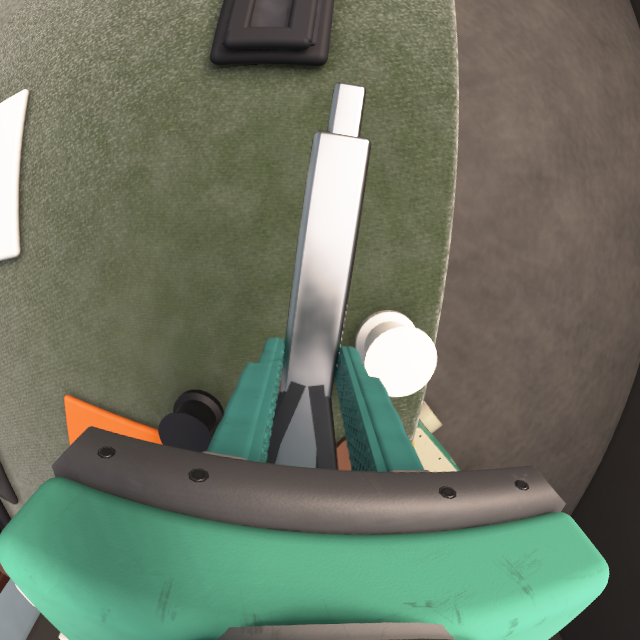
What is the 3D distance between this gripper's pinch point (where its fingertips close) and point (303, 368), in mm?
7

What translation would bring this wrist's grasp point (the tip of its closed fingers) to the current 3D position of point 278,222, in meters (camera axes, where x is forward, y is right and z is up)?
(0.145, -0.040, 0.133)

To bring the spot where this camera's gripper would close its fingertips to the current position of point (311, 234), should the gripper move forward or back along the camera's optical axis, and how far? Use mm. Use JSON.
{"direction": "back", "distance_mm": 24}

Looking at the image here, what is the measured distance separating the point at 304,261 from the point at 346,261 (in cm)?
2.4

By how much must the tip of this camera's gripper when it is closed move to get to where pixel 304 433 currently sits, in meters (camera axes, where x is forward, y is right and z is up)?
(0.009, -0.004, -0.052)

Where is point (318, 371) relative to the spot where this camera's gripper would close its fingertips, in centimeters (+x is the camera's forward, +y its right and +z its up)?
(-0.3, 0.5, -0.7)

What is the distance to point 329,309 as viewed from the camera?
194 mm

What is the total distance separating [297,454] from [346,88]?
9.53 inches

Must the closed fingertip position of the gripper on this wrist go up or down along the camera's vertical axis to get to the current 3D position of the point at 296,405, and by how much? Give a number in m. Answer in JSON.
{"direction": "down", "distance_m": 0.031}

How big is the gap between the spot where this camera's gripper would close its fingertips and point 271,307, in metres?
0.180

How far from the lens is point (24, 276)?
1.147 ft

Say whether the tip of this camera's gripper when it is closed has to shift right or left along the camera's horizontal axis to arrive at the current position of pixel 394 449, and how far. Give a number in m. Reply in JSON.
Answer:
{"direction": "right", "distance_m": 0.031}

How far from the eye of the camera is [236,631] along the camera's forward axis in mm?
31

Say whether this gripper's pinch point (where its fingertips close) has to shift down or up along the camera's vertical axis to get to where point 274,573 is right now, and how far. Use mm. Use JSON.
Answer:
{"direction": "down", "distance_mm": 17}

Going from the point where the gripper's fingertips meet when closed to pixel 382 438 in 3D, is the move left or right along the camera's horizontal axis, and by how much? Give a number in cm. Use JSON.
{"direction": "right", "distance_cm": 2.8}

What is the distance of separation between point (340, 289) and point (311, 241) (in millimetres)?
33

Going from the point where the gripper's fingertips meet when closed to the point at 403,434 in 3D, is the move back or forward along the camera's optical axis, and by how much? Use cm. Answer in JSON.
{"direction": "back", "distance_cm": 9.4}

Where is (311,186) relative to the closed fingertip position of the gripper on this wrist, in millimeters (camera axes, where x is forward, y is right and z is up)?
(-31, 1, 101)

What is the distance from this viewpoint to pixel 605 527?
1205 mm

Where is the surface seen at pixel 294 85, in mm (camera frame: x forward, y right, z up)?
(311, -29, 270)
